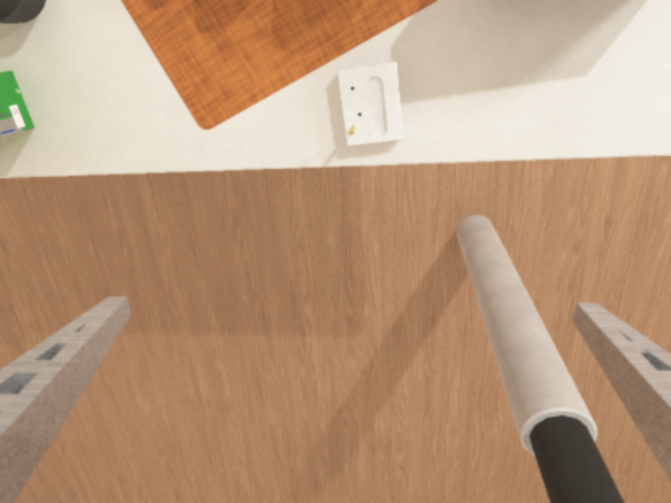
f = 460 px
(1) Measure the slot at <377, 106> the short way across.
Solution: 14 mm
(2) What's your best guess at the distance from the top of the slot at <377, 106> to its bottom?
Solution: 4 mm
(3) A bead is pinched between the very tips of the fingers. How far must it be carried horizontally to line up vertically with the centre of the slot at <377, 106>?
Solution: 8 mm
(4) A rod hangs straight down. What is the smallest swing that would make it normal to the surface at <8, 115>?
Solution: 90 deg
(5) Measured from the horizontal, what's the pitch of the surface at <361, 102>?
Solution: 0 deg
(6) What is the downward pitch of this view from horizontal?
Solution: 64 deg
